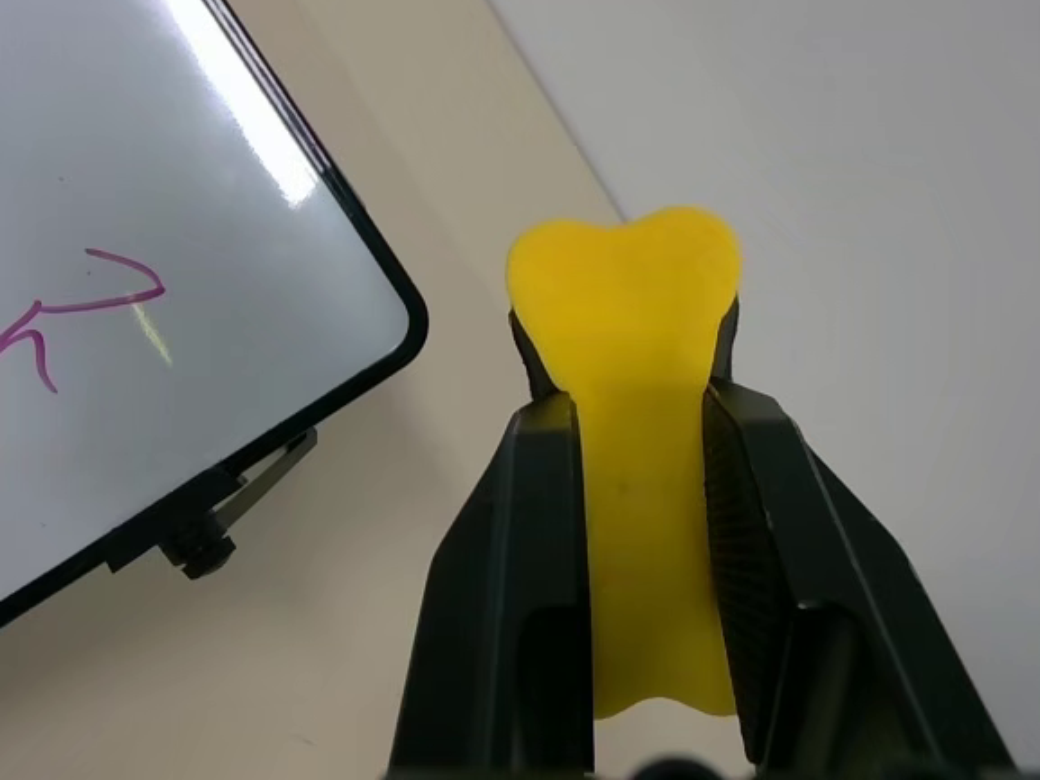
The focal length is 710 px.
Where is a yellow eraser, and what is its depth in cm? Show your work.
Pixel: (622, 287)
Edge pixels: (622, 225), (635, 699)
Size in the image = √((635 - 622)² + (699 - 225)²) = 474 px
True size ≈ 6.4 cm
Depth = focal length · true size / size in the image = 710 · 6.4 / 474 = 9.6 cm
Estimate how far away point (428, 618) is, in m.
0.06
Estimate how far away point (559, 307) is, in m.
0.10
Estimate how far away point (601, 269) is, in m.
0.10
